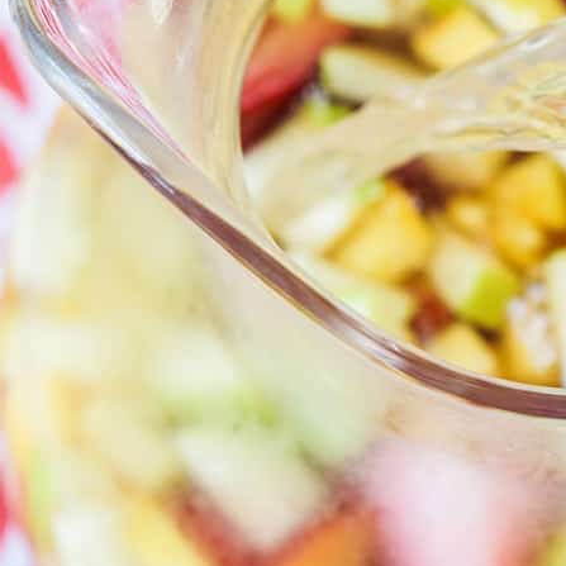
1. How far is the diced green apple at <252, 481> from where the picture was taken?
313 mm
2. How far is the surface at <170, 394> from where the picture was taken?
319 mm
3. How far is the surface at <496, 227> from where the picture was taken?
339 mm
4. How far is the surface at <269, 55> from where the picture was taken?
342 mm
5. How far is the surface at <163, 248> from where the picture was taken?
326 mm
